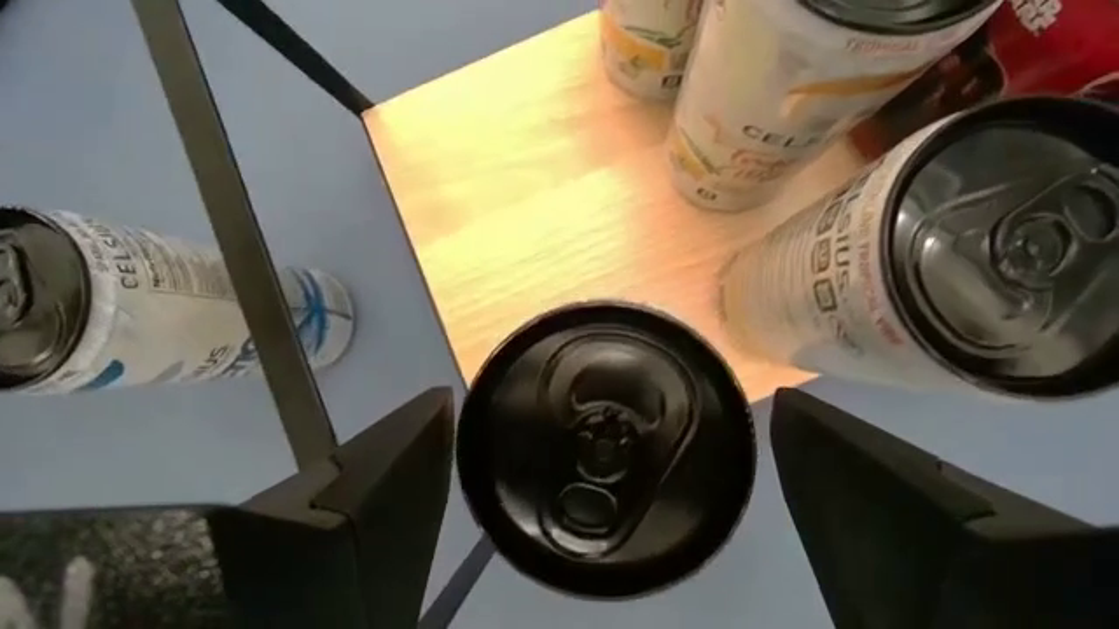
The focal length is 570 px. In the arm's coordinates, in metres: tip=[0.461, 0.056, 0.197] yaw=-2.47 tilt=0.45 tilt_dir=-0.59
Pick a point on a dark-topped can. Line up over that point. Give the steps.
Dark-topped can: at (605, 444)
Spot straight below the gripper: (622, 414)
Gap right in the image: about -0.002 m
Gap up in the image: about -0.005 m
Image right, in the arm's axes = (cos(yaw), sin(yaw)) = (cos(-2.47), sin(-2.47)) = (-0.783, -0.622)
Image up, in the arm's axes = (-sin(yaw), cos(yaw)) = (0.622, -0.783)
Move = gap right * image right + gap up * image up = -0.002 * (-0.783, -0.622) + (-0.005) * (0.622, -0.783) = (-0.002, 0.005) m
New position = tip + move = (0.461, 0.056) + (-0.002, 0.005) = (0.459, 0.061) m
Length of the move = sqrt((-0.002)^2 + 0.005^2) = 0.005 m
Lined up before the move (within 0.02 m)? 0.005 < 0.02, so yes
